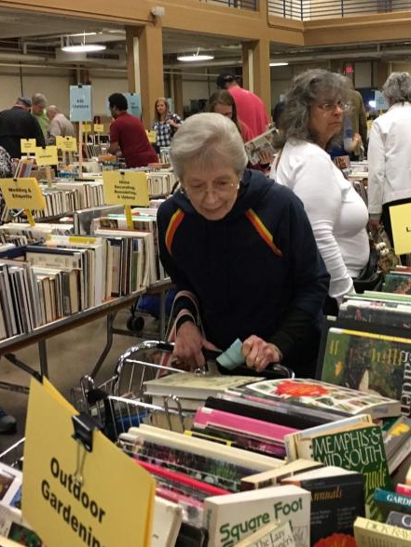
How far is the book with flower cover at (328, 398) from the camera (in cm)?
156.0
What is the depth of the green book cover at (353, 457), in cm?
128.7
